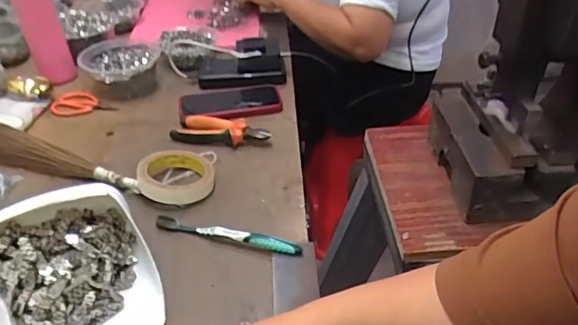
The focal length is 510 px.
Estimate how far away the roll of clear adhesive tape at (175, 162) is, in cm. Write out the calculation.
Edge pixels: (136, 178), (215, 178)
Physical size parallel to the image plane ≈ 10.6 cm
Apparent size = 215 − 136 = 79 px
Depth = focal length × physical size ÷ apparent size = 510 × 10.6 ÷ 79 = 68.4 cm
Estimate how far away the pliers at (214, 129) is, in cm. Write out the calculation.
Edge pixels: (171, 130), (270, 137)
Physical size parallel to the image plane ≈ 15.2 cm
Apparent size = √((270 − 171)² + (137 − 130)²) = 99 px
Depth = focal length × physical size ÷ apparent size = 510 × 15.2 ÷ 99 = 78.3 cm
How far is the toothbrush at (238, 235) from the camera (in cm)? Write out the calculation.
Edge pixels: (156, 220), (302, 250)
Physical size parallel to the image plane ≈ 17.6 cm
Apparent size = √((302 − 156)² + (250 − 220)²) = 149 px
Depth = focal length × physical size ÷ apparent size = 510 × 17.6 ÷ 149 = 60.2 cm
